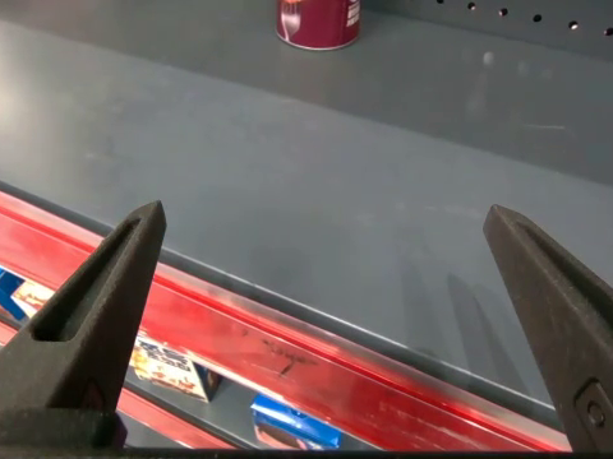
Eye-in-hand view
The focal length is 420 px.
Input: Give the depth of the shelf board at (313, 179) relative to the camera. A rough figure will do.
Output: 250 millimetres
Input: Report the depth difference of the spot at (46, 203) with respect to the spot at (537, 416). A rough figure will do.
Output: 57 millimetres
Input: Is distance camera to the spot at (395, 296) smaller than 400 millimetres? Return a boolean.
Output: true
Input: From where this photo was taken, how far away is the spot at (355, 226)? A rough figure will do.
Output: 231 millimetres
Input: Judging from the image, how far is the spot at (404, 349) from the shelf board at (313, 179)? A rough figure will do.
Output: 111 millimetres
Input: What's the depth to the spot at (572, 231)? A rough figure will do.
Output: 229 millimetres
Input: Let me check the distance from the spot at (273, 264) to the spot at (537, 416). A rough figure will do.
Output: 133 millimetres
